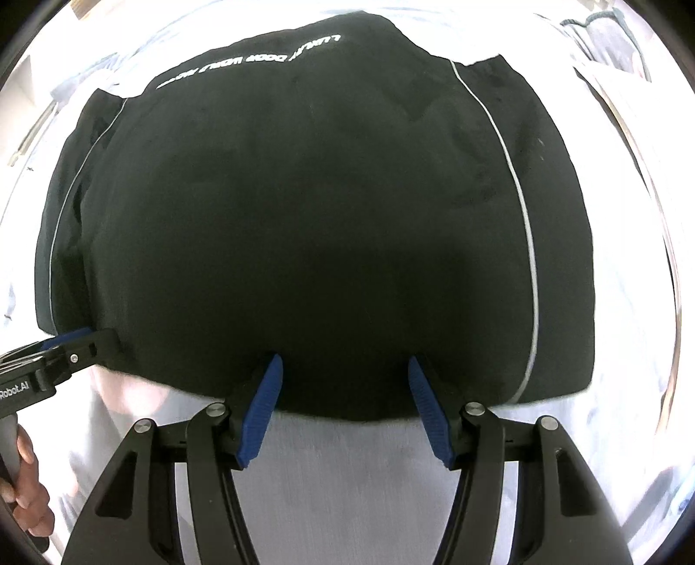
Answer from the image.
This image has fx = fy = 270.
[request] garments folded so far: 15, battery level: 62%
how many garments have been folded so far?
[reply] 15 garments have been folded so far.
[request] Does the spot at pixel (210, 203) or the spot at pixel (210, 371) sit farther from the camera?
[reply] The spot at pixel (210, 203).
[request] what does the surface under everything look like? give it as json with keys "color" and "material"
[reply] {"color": "whitish grey", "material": "looks like fabric"}
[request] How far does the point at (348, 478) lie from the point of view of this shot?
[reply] 124 millimeters.
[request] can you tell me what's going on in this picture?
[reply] a black piece of clothing with thin white piping is laid out on a pale surface, with gripper fingers reaching toward its lower edge and a hand holding another gripper at the left.
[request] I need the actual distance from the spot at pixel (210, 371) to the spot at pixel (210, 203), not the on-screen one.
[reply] 112 millimeters.
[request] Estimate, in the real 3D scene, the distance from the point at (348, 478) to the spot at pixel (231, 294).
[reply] 127 millimeters.
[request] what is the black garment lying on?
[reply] a pale, whitish surface
